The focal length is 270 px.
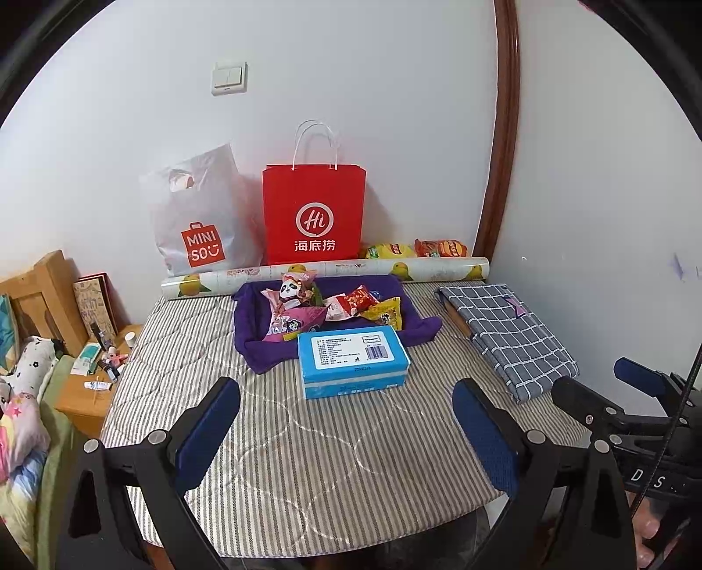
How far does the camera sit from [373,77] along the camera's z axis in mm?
510

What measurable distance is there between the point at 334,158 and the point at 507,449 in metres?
0.707

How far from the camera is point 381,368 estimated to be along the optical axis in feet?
1.240

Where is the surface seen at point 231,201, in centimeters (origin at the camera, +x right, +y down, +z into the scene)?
(-24.1, -21.6, 49.9)

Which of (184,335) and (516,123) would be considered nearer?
(184,335)

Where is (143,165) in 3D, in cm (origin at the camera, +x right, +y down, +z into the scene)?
(-53.7, -36.7, 49.1)

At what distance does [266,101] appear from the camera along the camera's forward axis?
500mm

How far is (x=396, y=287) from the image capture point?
60.4 centimetres

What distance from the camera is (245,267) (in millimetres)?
600

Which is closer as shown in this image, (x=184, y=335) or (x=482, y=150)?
(x=184, y=335)

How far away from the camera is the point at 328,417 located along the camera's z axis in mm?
358

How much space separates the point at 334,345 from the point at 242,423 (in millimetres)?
179

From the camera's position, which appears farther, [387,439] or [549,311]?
[549,311]

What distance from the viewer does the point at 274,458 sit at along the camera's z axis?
11.73 inches

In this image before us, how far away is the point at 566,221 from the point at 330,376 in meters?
0.699

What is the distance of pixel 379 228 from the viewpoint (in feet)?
2.517

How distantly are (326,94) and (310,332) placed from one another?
57.4cm

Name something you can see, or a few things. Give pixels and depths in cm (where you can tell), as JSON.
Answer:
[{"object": "striped table", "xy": [306, 460], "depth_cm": 30.1}, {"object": "red paper bag", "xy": [314, 215], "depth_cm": 58.1}, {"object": "cluttered wooden nightstand", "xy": [91, 386]}, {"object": "white Miniso bag", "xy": [197, 219], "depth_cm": 48.9}, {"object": "folded checked cloth", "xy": [509, 333], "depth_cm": 50.0}, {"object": "blue box", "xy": [353, 359], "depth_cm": 37.8}]
